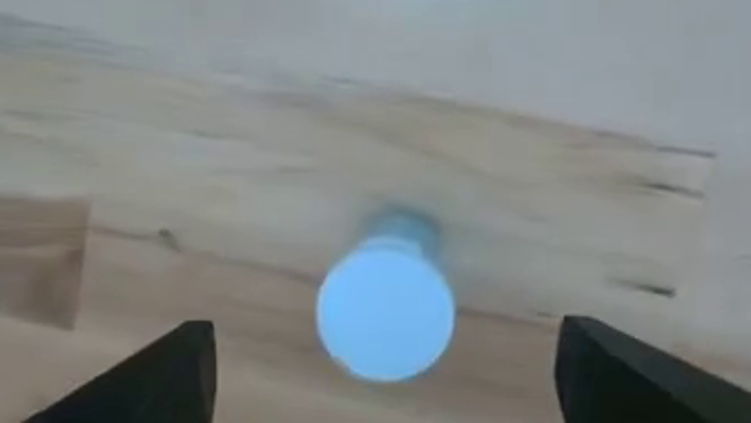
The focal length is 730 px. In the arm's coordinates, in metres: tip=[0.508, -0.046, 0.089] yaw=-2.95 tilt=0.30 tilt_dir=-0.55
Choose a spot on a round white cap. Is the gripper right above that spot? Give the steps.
Round white cap: at (386, 312)
Going straight down, the gripper lands at: (412, 309)
Gap right in the image ≈ -0.005 m
Gap up in the image ≈ -0.001 m
Image right, in the arm's axes = (cos(yaw), sin(yaw)) = (cos(-2.95), sin(-2.95)) = (-0.982, -0.190)
Image up, in the arm's axes = (-sin(yaw), cos(yaw)) = (0.190, -0.982)
Move = gap right × image right + gap up × image up = -0.005 × (-0.982, -0.190) + (-0.001) × (0.190, -0.982) = (0.005, 0.002) m
Target = tip + move = (0.508, -0.046) + (0.005, 0.002) = (0.513, -0.044) m
Distance to move = √(0.005² + 0.002²) = 0.005 m
Lined up (within 0.02 m)? 0.005 < 0.02, so yes
